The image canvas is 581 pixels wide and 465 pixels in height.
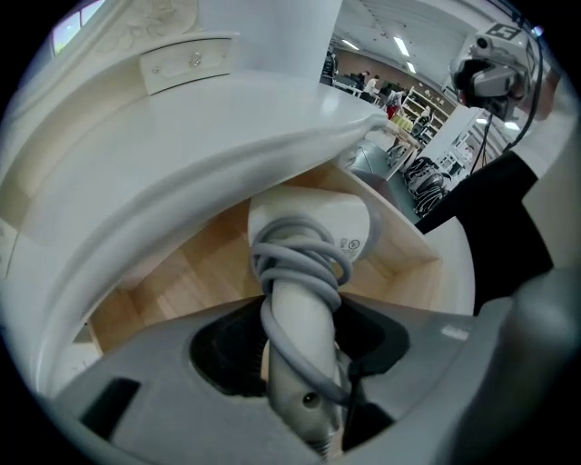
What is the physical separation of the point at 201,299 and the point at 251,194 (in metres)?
0.141

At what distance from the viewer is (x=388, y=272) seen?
0.588ft

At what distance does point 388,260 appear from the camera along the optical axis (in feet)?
0.564

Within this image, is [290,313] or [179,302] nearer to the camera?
[290,313]

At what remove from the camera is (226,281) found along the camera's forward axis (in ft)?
0.478

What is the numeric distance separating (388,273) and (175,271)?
0.293 metres

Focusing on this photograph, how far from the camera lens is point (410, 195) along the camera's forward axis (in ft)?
4.667

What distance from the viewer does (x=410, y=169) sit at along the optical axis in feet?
4.609

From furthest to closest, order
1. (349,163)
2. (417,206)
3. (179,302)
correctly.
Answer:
(417,206), (349,163), (179,302)

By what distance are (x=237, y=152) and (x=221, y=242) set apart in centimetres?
14.3

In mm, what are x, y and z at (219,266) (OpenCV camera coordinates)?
(-89, 43, 152)

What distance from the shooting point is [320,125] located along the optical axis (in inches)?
2.87

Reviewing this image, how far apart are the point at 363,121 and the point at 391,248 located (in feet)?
0.510

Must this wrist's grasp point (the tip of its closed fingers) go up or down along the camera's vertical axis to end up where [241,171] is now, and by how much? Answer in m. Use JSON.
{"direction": "up", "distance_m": 0.078}

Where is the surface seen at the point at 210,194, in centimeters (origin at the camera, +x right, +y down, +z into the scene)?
(-3.3, -1.4, 4.8)

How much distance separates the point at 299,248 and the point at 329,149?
0.067 metres

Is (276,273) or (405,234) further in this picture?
(405,234)

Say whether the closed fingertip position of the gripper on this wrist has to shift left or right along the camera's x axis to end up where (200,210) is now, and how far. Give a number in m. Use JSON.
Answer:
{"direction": "left", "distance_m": 0.046}

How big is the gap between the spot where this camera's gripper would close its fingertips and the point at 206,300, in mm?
111

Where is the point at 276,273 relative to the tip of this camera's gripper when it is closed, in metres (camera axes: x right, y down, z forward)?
(-0.018, -0.027, -0.027)

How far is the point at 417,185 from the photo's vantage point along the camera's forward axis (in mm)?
1304

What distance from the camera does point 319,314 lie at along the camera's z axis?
2.79 inches

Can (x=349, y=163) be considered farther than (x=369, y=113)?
Yes

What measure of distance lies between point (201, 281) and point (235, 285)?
1.69 inches

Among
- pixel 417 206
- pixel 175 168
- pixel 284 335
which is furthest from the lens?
pixel 417 206

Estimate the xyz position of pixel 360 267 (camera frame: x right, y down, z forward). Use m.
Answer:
(0.098, 0.052, 0.182)

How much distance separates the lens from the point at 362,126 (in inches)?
3.96
